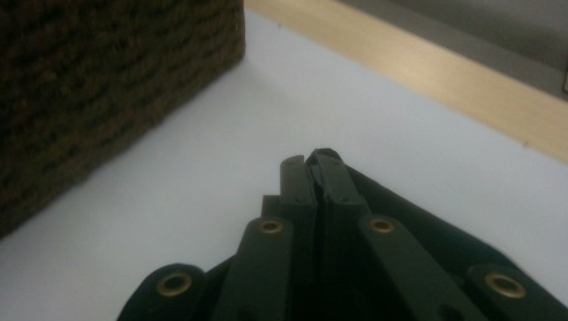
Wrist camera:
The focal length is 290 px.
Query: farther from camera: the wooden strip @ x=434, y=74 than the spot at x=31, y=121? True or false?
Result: true
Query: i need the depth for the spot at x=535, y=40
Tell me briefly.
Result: Close to 1351 mm.
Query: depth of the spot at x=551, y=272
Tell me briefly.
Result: Roughly 152 mm.
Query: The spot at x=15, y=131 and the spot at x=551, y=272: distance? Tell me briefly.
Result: Looks like 260 mm.
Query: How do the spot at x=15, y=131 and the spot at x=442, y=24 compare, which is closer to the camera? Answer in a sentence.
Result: The spot at x=15, y=131 is nearer the lens.
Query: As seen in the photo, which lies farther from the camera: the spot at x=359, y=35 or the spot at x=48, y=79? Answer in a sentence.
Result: It's the spot at x=359, y=35.
